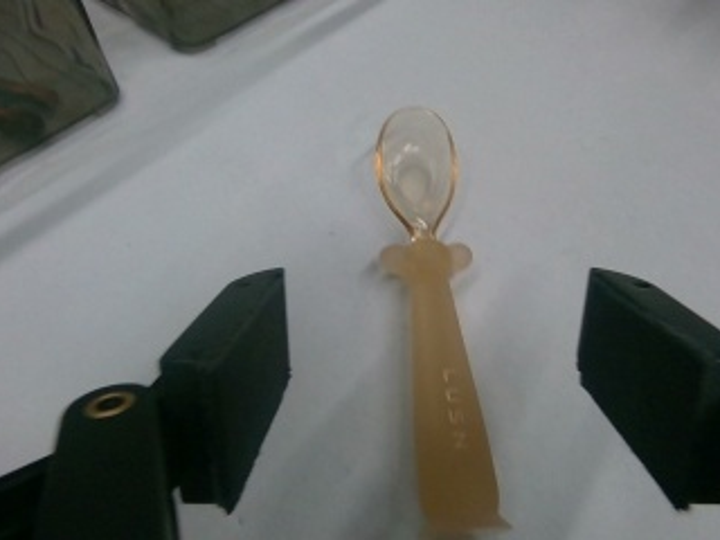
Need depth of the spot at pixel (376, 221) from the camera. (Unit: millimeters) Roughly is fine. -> 162 millimetres
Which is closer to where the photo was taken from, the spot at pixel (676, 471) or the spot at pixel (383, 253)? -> the spot at pixel (676, 471)
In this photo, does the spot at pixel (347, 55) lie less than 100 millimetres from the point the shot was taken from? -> no
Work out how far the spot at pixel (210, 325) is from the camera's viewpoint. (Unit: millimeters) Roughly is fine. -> 76 millimetres
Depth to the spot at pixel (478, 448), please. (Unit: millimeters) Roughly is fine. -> 106 millimetres
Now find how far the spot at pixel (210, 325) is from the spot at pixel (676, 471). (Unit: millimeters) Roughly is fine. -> 73 millimetres
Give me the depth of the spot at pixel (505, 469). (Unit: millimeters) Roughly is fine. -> 121 millimetres
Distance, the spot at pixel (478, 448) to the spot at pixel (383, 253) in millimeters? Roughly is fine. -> 62 millimetres
